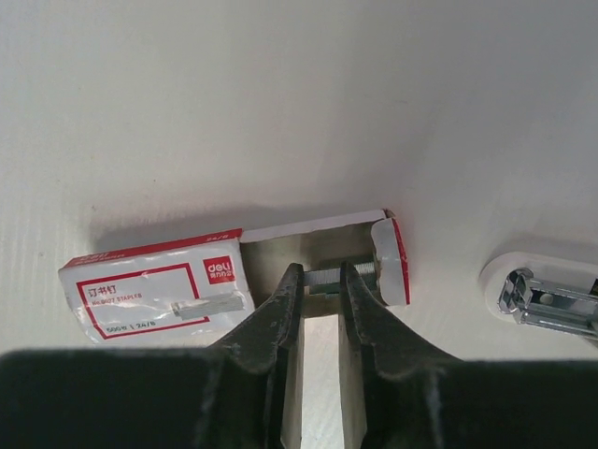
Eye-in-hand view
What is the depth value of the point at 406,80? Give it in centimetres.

Close to 13.1 centimetres.

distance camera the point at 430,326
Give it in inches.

It's roughly 6.4 inches from the lens.

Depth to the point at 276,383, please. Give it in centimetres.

It's about 5.1 centimetres away.

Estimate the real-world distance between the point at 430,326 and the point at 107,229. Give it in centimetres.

Just about 13.5 centimetres.

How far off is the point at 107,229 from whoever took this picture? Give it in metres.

Maybe 0.162 metres.

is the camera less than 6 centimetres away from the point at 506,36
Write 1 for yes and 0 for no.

0

